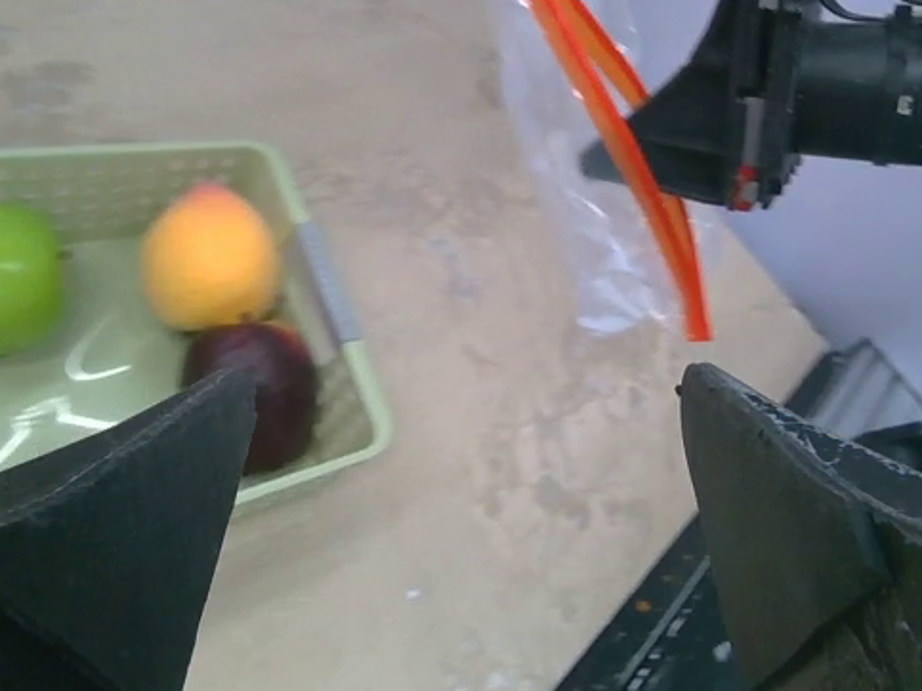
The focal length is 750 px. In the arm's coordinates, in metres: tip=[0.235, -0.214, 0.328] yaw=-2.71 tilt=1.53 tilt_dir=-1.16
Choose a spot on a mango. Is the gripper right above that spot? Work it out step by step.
Mango: pixel (210, 254)
Spot straight below the gripper: (182, 667)
Offset right in the image ≈ -0.047 m (as if seen from straight overhead; perspective puts the point's pixel right of the landing spot)
Offset up in the image ≈ 0.181 m
Image right, in the arm's axes = (cos(yaw), sin(yaw)) = (cos(-2.71), sin(-2.71)) = (-0.908, -0.418)
Image up, in the arm's axes = (-sin(yaw), cos(yaw)) = (0.418, -0.908)
Move = offset right × image right + offset up × image up = -0.047 × (-0.908, -0.418) + 0.181 × (0.418, -0.908) = (0.118, -0.145) m
Target = tip + move = (0.235, -0.214) + (0.118, -0.145) = (0.353, -0.359) m
Distance to move = √(0.118² + (-0.145)²) = 0.187 m
Lined up (within 0.02 m)? 0.187 ≥ 0.02, so no
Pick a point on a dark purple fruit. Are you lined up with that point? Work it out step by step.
Dark purple fruit: pixel (270, 350)
Spot straight below the gripper: (182, 667)
Offset right in the image ≈ -0.004 m
Offset up in the image ≈ 0.137 m
Image right, in the arm's axes = (cos(yaw), sin(yaw)) = (cos(-2.71), sin(-2.71)) = (-0.908, -0.418)
Image up, in the arm's axes = (-sin(yaw), cos(yaw)) = (0.418, -0.908)
Move = offset right × image right + offset up × image up = -0.004 × (-0.908, -0.418) + 0.137 × (0.418, -0.908) = (0.061, -0.123) m
Target = tip + move = (0.235, -0.214) + (0.061, -0.123) = (0.296, -0.337) m
Distance to move = √(0.061² + (-0.123)²) = 0.137 m
Lined up (within 0.02 m)? 0.137 ≥ 0.02, so no
